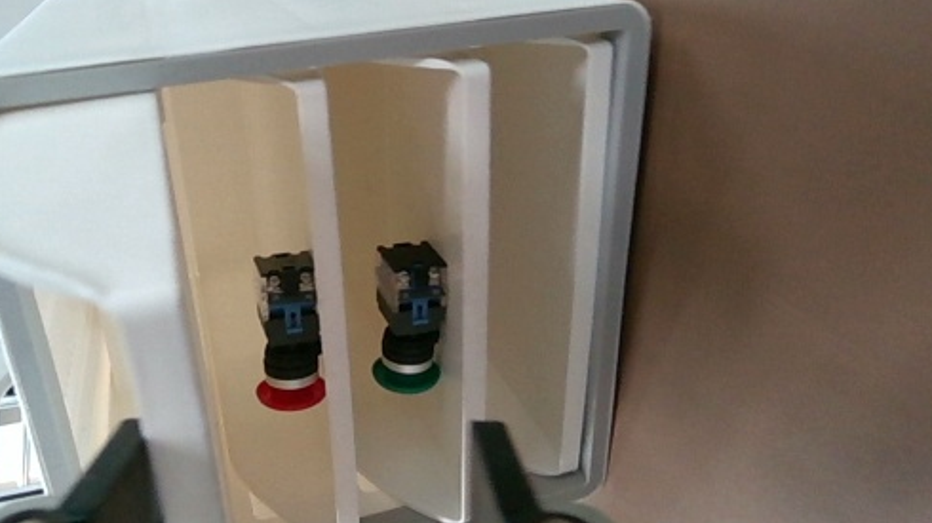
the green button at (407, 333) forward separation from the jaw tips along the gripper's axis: 9 inches.
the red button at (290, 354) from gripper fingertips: 9 inches.
